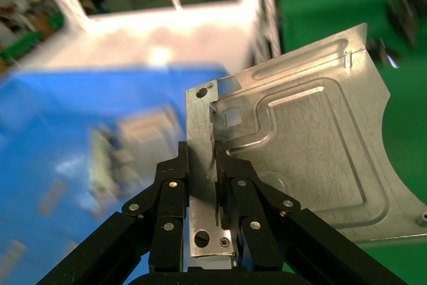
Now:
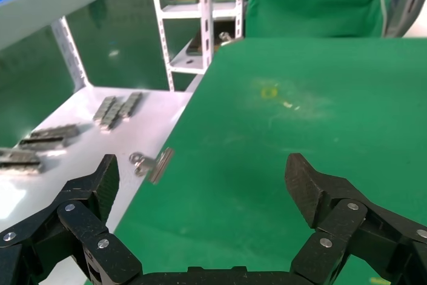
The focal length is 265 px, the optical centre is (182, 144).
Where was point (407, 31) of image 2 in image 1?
out of view
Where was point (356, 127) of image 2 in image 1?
out of view
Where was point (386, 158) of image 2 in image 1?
out of view
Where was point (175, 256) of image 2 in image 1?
out of view
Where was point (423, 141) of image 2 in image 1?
out of view
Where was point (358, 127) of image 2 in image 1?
out of view
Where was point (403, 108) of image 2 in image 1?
out of view
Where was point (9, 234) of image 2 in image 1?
on the gripper
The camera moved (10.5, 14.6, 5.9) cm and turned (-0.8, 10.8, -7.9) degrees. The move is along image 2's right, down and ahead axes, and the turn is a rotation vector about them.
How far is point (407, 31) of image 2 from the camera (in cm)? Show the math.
In image 1: out of view, so can't triangulate
Depth: about 188.6 cm
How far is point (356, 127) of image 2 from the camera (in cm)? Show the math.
In image 1: out of view, so can't triangulate
Depth: about 47.4 cm
